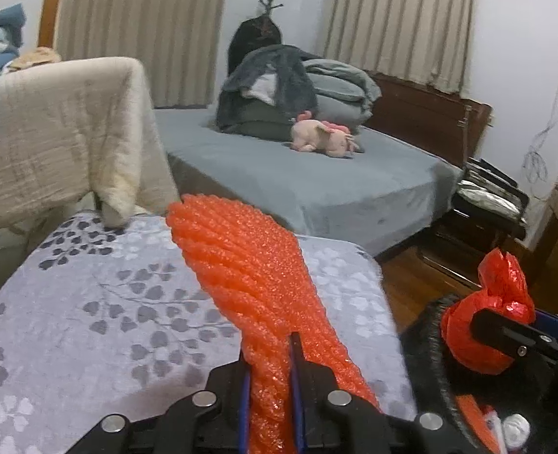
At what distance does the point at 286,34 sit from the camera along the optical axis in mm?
2782

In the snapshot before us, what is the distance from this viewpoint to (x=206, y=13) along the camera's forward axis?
2137 millimetres

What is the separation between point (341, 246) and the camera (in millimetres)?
524

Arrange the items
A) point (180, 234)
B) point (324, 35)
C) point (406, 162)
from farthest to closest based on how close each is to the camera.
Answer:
point (324, 35) → point (406, 162) → point (180, 234)

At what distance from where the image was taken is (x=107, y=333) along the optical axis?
0.925ft

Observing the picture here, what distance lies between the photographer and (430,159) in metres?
1.889

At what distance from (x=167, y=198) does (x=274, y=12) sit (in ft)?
9.488

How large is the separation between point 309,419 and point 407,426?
2.8cm

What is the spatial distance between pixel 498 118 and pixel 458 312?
8.213ft

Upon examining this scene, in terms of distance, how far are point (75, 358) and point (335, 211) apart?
779 mm

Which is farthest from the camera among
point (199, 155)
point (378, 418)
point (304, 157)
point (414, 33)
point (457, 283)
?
point (414, 33)

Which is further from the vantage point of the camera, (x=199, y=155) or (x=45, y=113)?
(x=199, y=155)

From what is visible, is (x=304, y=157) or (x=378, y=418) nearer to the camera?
(x=378, y=418)

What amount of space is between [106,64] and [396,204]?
1157mm

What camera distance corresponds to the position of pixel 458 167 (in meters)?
2.034

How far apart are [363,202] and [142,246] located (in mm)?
768

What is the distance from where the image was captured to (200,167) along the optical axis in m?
0.996

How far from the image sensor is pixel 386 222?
3.926 feet

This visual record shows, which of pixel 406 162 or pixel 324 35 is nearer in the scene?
pixel 406 162

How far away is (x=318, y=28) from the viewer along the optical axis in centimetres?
268.5

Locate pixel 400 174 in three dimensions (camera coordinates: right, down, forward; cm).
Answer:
(57.5, -26.1, 133.1)

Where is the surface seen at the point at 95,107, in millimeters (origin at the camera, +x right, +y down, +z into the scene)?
(-321, -224, 430)

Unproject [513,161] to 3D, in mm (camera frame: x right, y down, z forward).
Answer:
(1837, -585, 1783)
